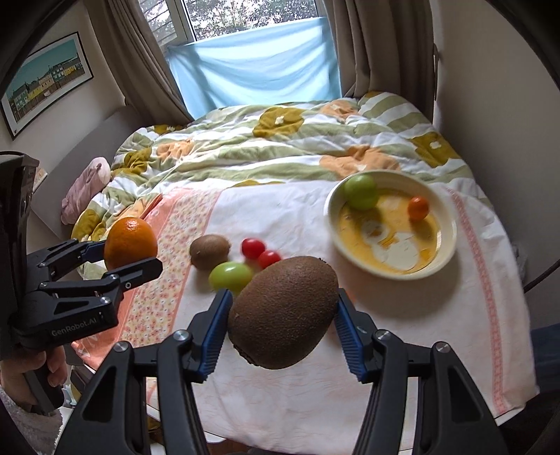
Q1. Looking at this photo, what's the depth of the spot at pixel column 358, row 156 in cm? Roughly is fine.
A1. 70

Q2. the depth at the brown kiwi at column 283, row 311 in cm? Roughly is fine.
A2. 9

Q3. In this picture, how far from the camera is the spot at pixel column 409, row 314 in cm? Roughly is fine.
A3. 21

